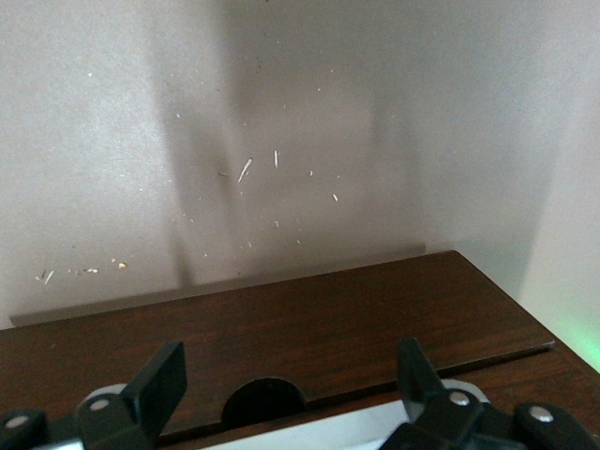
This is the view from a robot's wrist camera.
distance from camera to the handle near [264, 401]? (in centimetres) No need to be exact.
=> Close to 18 centimeters.
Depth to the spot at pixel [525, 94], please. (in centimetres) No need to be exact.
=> I'd estimate 25 centimeters.
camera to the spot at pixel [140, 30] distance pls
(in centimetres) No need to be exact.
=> It's 19 centimeters away.
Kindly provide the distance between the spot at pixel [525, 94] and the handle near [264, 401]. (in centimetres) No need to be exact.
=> About 26 centimeters, straight-line.
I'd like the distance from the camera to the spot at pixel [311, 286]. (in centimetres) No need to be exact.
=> Roughly 26 centimeters from the viewpoint.
